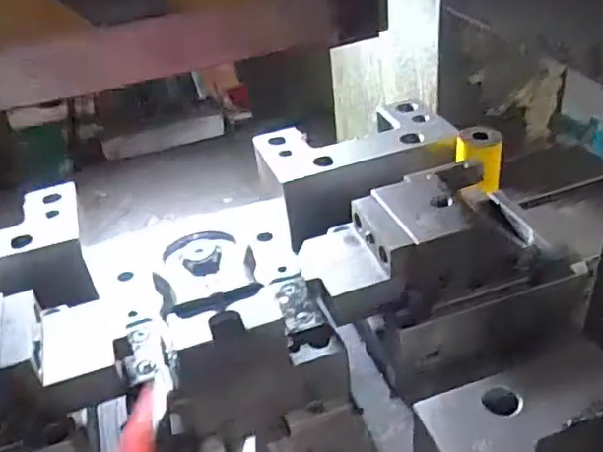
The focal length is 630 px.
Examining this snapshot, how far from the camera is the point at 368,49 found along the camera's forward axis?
4.019ft

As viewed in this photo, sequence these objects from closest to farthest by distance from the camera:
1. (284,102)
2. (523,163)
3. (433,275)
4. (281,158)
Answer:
(433,275) → (281,158) → (523,163) → (284,102)

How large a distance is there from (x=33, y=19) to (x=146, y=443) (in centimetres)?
22.2

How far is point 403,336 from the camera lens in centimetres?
57.3

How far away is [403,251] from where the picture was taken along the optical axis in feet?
1.83

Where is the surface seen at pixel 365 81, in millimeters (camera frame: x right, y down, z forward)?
(128, -291, 1276)

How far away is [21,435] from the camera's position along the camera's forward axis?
1.574 ft

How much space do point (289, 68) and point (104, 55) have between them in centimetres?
157.1

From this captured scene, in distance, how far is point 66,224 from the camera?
71.5 cm

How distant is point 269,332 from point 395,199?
0.18m

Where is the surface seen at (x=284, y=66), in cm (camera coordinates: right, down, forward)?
(-5.1, -47.2, 188.1)

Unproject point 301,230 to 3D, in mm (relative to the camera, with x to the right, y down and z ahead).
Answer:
(1, 6, 765)

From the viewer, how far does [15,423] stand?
1.573ft

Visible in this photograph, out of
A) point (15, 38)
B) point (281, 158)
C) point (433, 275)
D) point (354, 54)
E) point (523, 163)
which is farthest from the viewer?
point (354, 54)

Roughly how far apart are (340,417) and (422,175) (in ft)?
0.82

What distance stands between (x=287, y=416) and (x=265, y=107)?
161.4 centimetres

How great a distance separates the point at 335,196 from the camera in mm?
767

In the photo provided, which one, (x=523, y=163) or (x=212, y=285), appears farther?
(x=523, y=163)

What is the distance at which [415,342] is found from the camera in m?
0.57

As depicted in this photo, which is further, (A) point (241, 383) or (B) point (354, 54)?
(B) point (354, 54)

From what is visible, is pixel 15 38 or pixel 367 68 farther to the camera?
pixel 367 68

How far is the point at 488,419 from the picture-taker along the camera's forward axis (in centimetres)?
44.6

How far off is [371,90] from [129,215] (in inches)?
25.90
